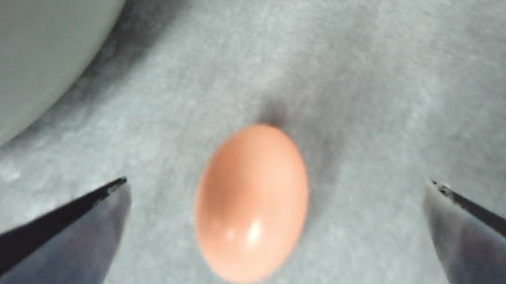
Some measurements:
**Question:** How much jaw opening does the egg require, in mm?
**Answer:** 42 mm.

